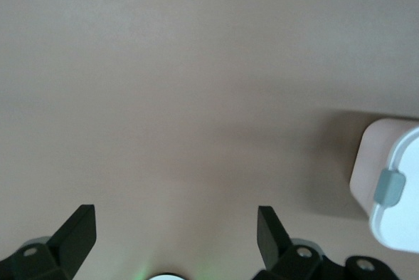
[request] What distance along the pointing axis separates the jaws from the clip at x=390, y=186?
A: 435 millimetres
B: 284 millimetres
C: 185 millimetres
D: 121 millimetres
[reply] B
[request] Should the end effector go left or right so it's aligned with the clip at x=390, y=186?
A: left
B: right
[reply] B
